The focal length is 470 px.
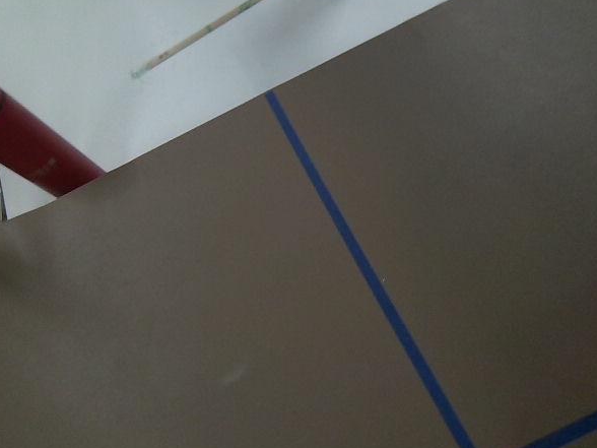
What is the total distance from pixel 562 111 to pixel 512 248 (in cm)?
11.8

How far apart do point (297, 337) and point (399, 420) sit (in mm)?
97

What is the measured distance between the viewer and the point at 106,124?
0.53 metres

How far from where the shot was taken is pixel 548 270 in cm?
35.1

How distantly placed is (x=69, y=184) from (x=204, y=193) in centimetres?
14.3

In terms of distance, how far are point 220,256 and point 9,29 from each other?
18.52 inches

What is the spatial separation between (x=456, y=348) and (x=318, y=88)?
246 mm

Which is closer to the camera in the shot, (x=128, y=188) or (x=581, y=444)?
(x=581, y=444)

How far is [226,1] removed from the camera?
20.96 inches

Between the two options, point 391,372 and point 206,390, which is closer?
point 391,372

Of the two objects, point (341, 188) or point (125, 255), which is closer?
point (341, 188)

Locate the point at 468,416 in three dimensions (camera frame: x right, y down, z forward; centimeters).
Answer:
(12.3, 13.9, 34.3)

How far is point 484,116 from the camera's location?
0.38 m

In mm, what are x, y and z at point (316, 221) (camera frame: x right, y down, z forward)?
(15, -2, 396)

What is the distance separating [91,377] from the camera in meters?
0.41

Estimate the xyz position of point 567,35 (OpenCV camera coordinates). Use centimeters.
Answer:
(22.1, -15.5, 38.4)

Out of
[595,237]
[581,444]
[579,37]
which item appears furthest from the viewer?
[579,37]

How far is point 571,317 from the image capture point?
34.1cm

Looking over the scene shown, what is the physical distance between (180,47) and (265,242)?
0.27m

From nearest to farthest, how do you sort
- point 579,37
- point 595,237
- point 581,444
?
point 581,444 → point 595,237 → point 579,37

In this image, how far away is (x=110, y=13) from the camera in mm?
568

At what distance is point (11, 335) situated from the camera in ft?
1.43

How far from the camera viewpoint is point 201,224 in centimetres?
41.8
